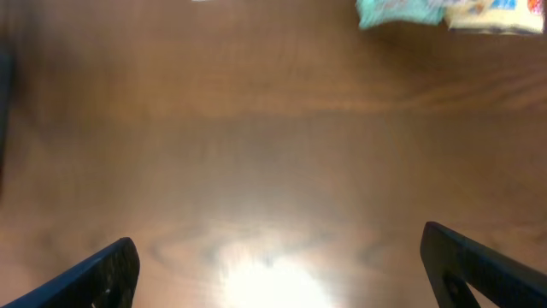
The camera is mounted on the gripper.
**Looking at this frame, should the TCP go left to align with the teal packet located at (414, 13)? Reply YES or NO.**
NO

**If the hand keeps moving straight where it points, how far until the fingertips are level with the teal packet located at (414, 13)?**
That'd be 35.7 centimeters.

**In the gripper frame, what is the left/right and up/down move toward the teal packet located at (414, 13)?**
It's 19.7 centimeters to the right and 8.9 centimeters up.

